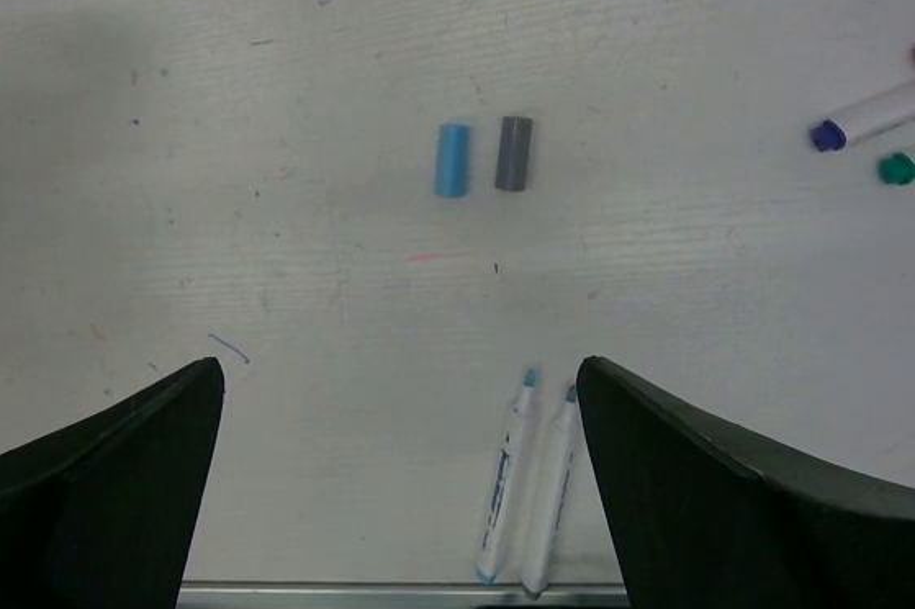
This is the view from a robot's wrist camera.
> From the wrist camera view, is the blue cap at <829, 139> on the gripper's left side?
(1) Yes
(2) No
2
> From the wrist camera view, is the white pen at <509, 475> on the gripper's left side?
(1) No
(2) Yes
1
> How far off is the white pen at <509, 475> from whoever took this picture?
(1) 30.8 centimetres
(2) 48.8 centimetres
1
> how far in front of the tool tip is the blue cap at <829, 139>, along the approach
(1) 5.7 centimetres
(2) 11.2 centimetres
2
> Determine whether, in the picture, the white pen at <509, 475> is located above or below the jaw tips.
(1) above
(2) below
2
